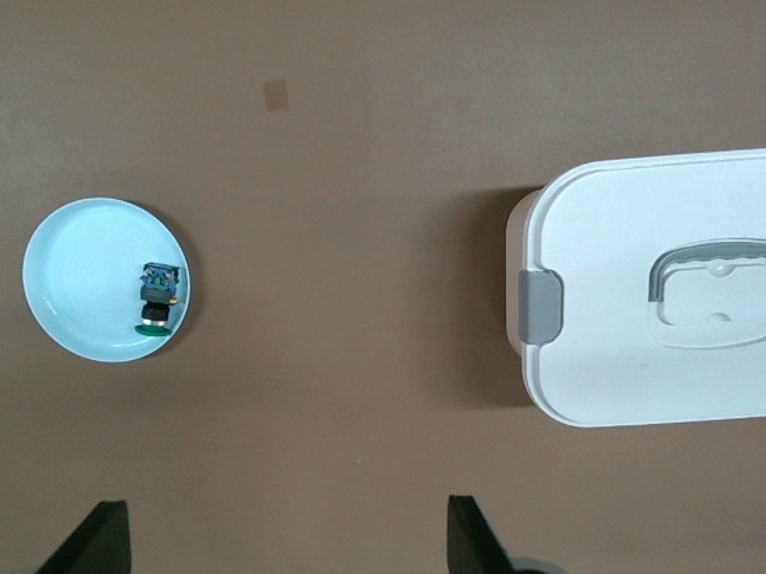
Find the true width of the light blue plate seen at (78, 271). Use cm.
It measures about 18.8 centimeters.

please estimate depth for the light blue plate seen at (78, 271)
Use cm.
It's 61.0 centimeters away.

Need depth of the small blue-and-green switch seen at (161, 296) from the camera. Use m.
It's about 0.587 meters away.

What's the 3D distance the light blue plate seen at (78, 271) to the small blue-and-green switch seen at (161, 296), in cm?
They're about 10.9 centimeters apart.

